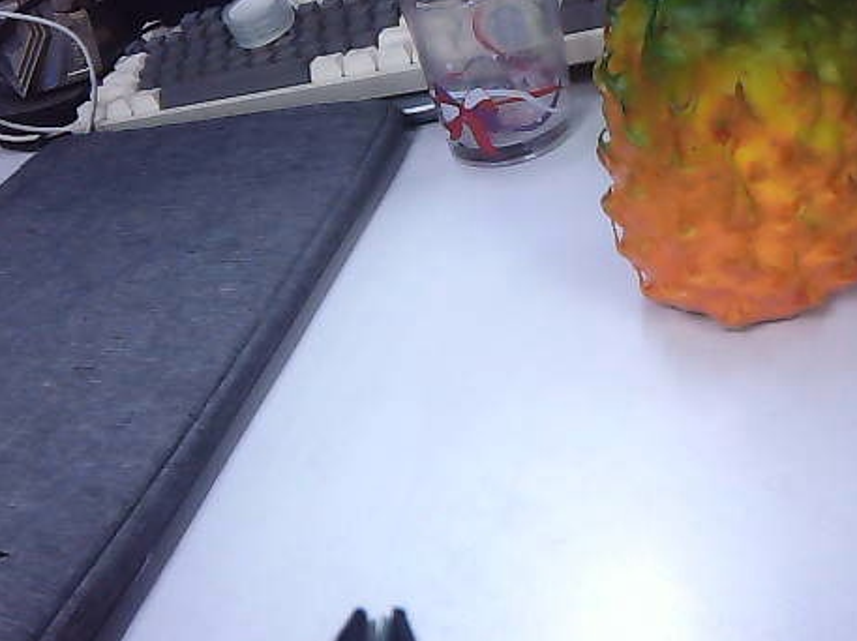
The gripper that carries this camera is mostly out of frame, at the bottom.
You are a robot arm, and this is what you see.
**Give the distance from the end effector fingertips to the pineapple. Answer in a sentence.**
It measures 20.4 cm.

